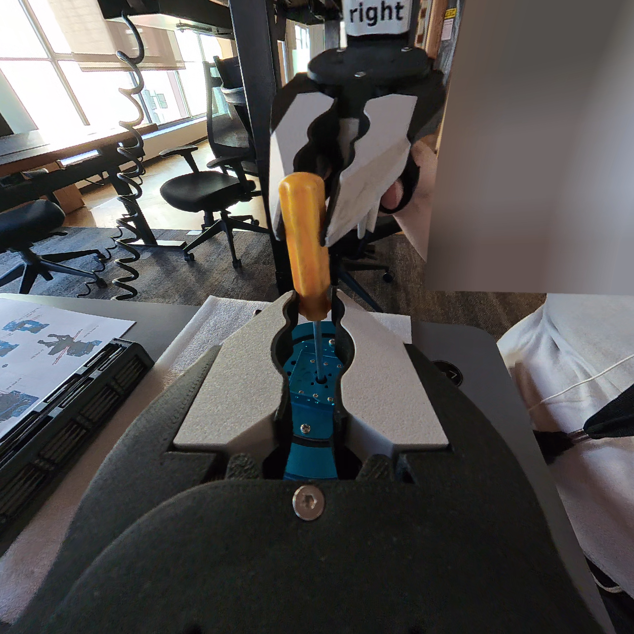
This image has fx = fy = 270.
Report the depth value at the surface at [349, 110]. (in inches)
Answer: About 6.3 in
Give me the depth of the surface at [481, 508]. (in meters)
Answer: About 0.052 m
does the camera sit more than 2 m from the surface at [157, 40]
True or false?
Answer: True
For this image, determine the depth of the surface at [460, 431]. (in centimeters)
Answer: About 6.6 cm
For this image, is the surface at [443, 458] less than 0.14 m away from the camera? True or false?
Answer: True
